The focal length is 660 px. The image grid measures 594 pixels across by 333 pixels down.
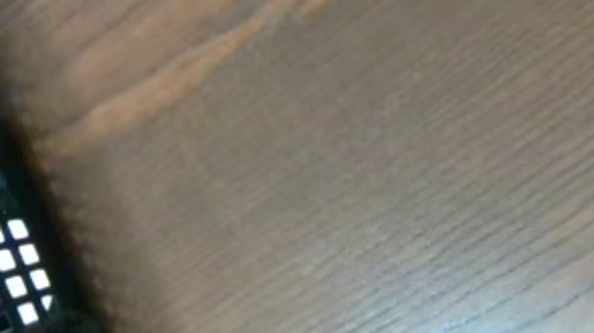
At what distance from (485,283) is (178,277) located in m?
0.14

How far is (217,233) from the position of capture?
12.18 inches

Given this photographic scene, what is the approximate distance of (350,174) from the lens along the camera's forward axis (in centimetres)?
28.6

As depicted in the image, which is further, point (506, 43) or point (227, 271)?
point (227, 271)

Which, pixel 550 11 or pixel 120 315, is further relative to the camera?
pixel 120 315

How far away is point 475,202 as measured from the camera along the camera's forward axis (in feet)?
0.88

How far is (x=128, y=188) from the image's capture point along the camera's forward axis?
12.74 inches

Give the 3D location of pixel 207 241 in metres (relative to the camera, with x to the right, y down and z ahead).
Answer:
(-0.039, 0.034, 0.312)

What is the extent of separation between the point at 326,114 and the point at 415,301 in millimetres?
90

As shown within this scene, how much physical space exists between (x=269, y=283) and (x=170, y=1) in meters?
0.14

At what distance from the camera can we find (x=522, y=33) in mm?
257

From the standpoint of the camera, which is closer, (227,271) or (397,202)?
(397,202)

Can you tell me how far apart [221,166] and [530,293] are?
0.481 ft

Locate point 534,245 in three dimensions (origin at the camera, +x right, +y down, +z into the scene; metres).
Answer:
(0.098, 0.033, 0.261)

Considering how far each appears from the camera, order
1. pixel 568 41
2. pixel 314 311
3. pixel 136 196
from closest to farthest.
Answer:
pixel 568 41 → pixel 314 311 → pixel 136 196

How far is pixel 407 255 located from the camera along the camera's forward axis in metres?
0.28

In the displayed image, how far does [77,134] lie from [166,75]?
5.4 cm

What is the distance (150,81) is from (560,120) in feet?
0.61

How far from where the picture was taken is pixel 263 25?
0.30 m

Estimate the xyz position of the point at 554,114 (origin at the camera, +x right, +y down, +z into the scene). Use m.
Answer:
(0.105, -0.021, 0.255)

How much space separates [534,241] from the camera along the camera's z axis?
26.1 centimetres

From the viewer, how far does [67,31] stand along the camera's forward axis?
1.082 feet

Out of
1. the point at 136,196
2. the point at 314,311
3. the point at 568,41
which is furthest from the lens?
the point at 136,196
